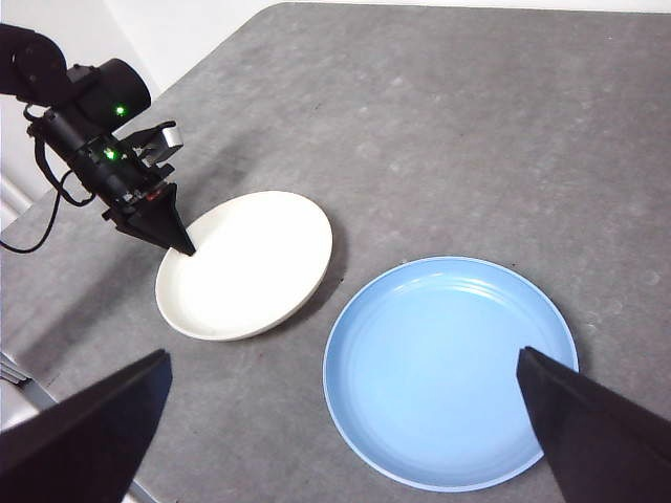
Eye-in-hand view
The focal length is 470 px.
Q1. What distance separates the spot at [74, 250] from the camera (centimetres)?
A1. about 64 cm

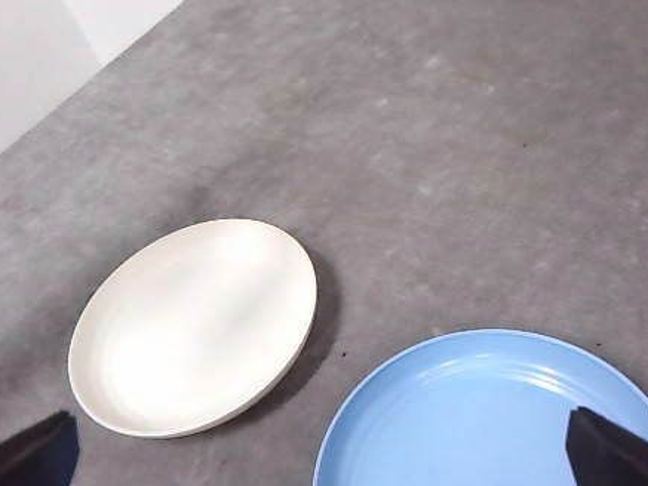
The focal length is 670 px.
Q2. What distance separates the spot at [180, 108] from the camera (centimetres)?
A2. about 76 cm

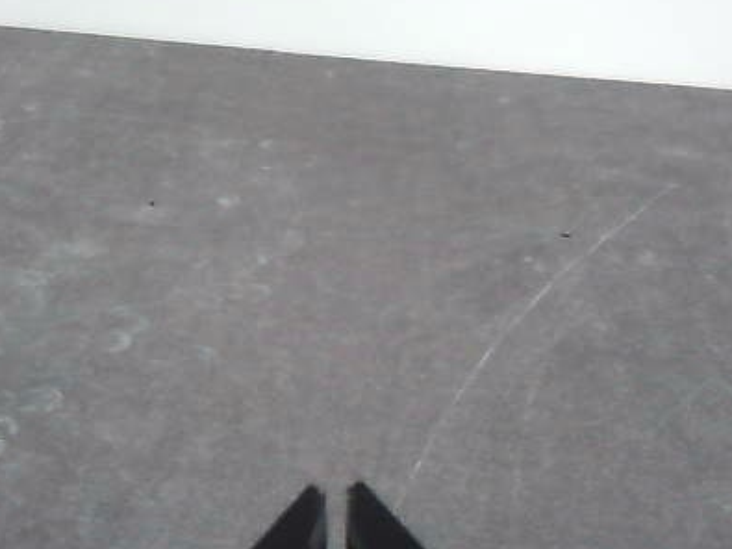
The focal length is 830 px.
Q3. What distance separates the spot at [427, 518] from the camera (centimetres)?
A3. about 28 cm

